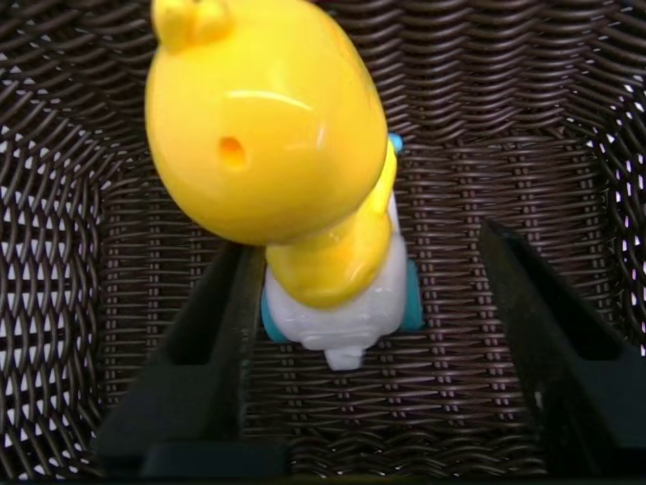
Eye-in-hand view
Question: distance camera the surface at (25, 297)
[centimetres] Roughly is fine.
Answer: Close to 18 cm.

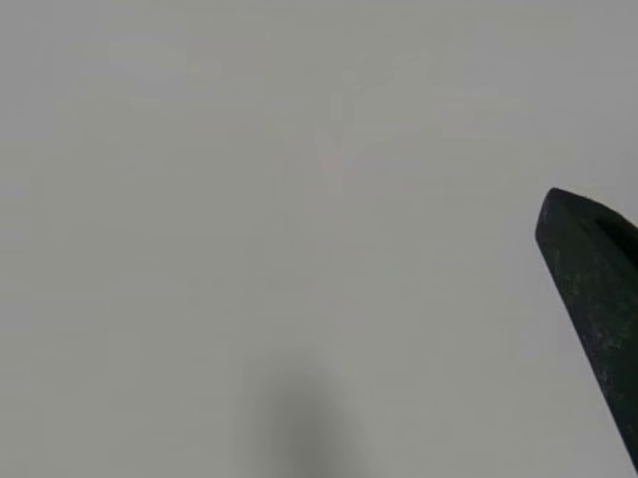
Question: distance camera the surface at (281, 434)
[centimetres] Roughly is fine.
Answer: Close to 19 cm.

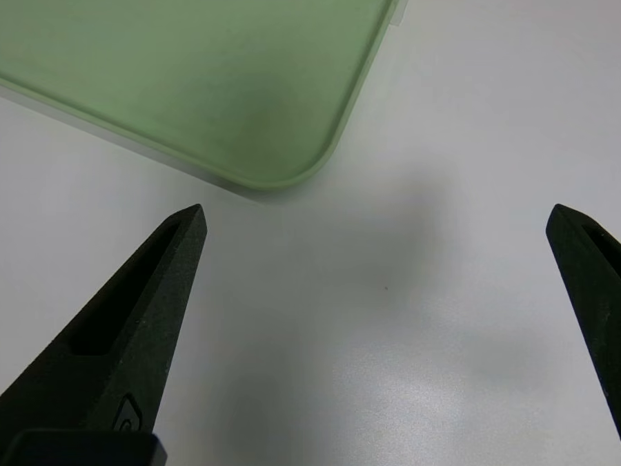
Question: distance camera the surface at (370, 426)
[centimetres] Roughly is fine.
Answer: Close to 20 cm.

